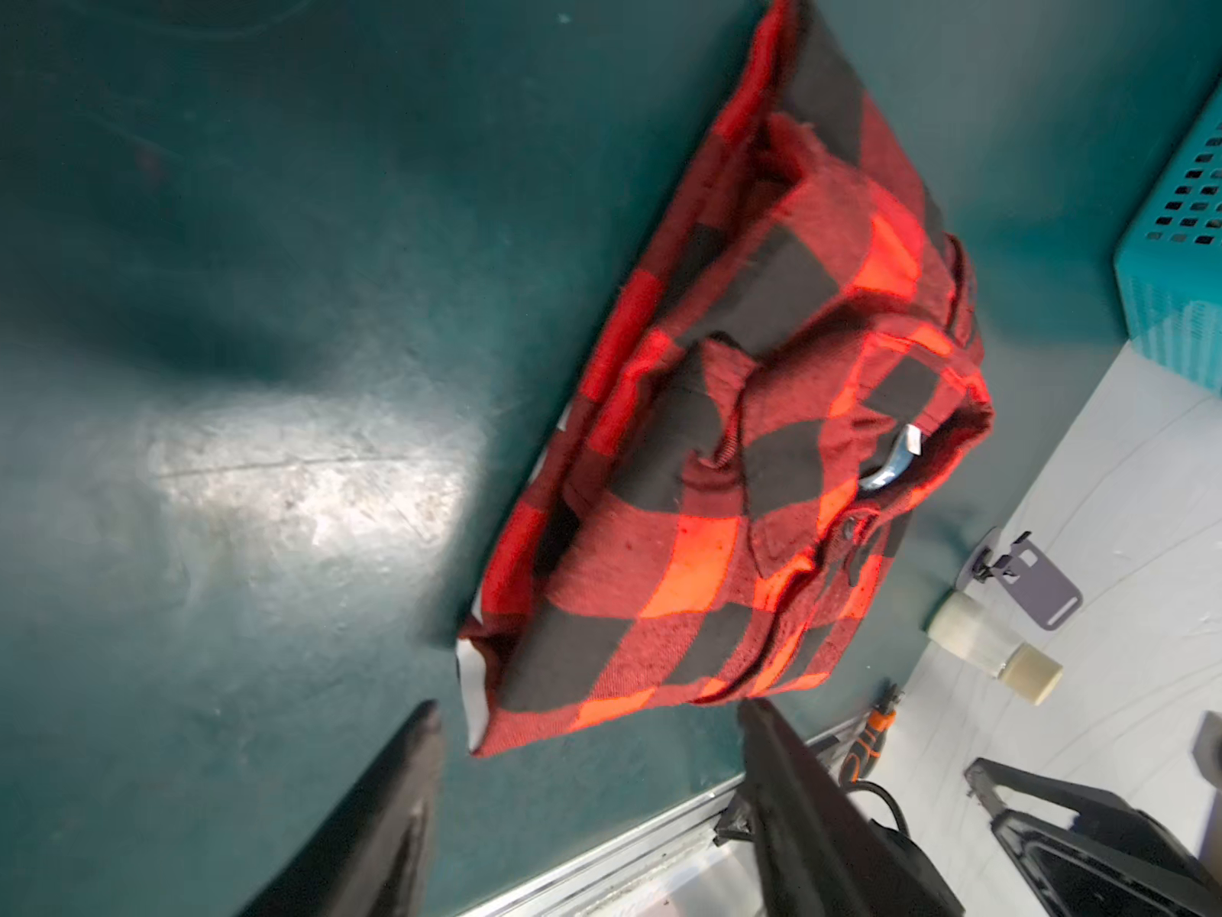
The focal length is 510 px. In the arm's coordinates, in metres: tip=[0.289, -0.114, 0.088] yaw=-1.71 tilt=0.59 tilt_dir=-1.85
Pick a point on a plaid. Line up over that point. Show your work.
Plaid: at (693, 552)
Going straight down, the gripper lands at: (438, 507)
Offset right in the picture ~ 0.071 m
Offset up in the picture ~ -0.024 m
Picture right, in the arm's axes = (cos(yaw), sin(yaw)) = (cos(-1.71), sin(-1.71)) = (-0.139, -0.990)
Picture up, in the arm's axes = (-sin(yaw), cos(yaw)) = (0.990, -0.139)
Move = offset right * picture right + offset up * picture up = 0.071 * (-0.139, -0.990) + (-0.024) * (0.990, -0.139) = (-0.034, -0.067) m
Target = tip + move = (0.289, -0.114) + (-0.034, -0.067) = (0.255, -0.181) m
Length of the move = sqrt((-0.034)**2 + (-0.067)**2) = 0.075 m
Already lined up (within 0.02 m)? 0.075 >= 0.02, so no
